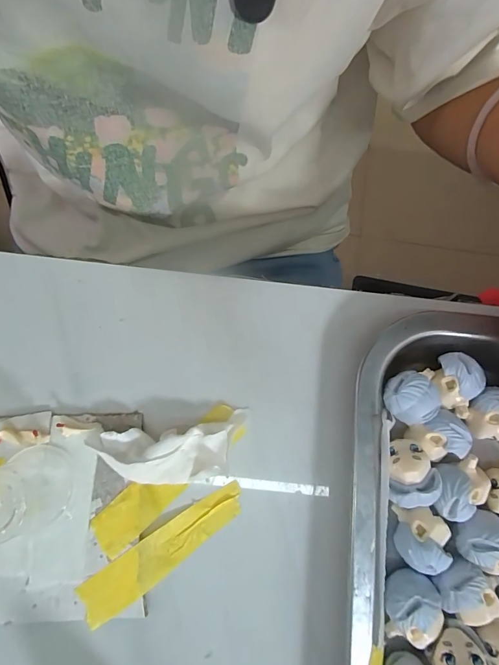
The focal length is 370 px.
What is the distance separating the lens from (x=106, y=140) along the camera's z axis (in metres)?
0.225

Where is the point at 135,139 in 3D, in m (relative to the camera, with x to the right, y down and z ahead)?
(-0.072, -0.121, 0.235)

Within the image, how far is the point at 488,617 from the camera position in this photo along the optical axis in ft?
0.504

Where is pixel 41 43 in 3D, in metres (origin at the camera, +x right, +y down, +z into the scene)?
(-0.101, -0.140, 0.181)

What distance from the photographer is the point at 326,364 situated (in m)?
0.192

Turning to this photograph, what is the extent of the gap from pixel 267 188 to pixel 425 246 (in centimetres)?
111.8

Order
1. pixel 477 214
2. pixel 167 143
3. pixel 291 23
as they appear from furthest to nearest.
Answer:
pixel 477 214, pixel 167 143, pixel 291 23

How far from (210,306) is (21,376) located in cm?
10.0

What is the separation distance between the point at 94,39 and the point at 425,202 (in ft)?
4.268

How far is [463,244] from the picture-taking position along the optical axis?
117.0 centimetres

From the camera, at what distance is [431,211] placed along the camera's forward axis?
1.244 metres

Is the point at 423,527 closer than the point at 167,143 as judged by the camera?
Yes

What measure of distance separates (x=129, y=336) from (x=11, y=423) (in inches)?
2.64

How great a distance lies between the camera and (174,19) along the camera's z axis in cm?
17.0

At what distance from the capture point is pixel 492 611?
6.06 inches

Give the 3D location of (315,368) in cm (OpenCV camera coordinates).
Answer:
(3.4, 1.8, 19.1)

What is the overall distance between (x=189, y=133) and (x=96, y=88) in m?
0.058

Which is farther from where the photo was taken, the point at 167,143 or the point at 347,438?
the point at 167,143

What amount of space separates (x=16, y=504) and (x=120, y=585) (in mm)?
59

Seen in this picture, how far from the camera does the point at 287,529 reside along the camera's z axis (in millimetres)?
176

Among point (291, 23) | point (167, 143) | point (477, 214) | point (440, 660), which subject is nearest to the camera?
point (440, 660)

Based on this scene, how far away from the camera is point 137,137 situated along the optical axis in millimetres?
235
